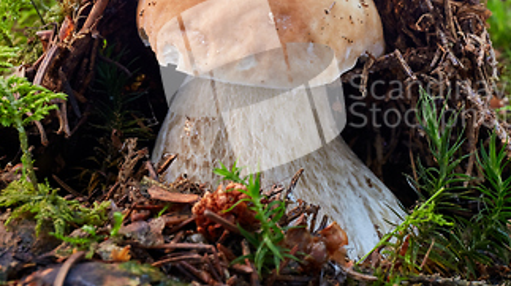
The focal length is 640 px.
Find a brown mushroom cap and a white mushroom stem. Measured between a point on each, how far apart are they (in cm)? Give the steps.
Brown mushroom cap: at (255, 11), depth ≈ 17.4 cm
White mushroom stem: at (279, 150), depth ≈ 19.7 cm
Difference in the image plane ≈ 4.1 cm
Depth difference = 19.7 - 17.4 = 2.3 cm
Total distance = √(difference in the image plane² + depth difference²) = √(4.1² + 2.3²) = 4.7 cm
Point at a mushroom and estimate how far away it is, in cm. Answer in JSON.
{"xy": [264, 73], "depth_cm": 17.3}
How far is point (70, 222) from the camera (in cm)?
15.9
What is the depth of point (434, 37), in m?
0.21
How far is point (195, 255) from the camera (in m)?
0.15
